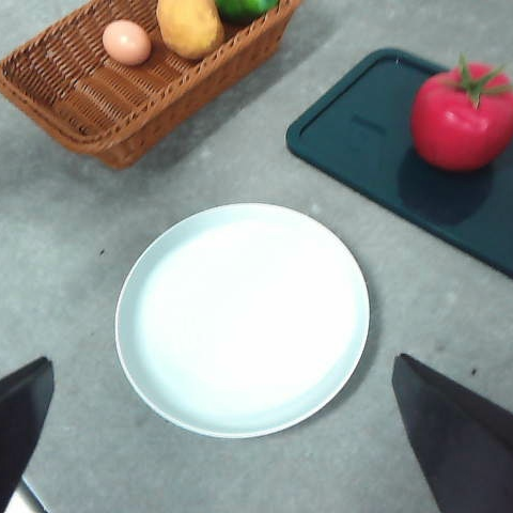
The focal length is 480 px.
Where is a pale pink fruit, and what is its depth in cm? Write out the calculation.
Location: (126, 44)
Edges: (103, 42), (152, 42)
Span in the image = 152 - 103 = 49 px
Actual span ≈ 5.2 cm
Depth = focal length × actual span / span in the image = 480 × 5.2 / 49 = 50.9 cm
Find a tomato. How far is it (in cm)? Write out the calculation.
Location: (463, 119)
Edges: (447, 72), (484, 166)
Span in the image = √((484 - 447)² + (166 - 72)²) = 101 px
Actual span ≈ 7.7 cm
Depth = focal length × actual span / span in the image = 480 × 7.7 / 101 = 36.6 cm
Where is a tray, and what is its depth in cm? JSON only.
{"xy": [375, 150], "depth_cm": 42.5}
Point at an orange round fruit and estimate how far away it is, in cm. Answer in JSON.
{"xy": [190, 24], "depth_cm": 46.0}
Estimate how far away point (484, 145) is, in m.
0.354
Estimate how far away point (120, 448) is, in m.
0.333
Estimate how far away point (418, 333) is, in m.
0.338
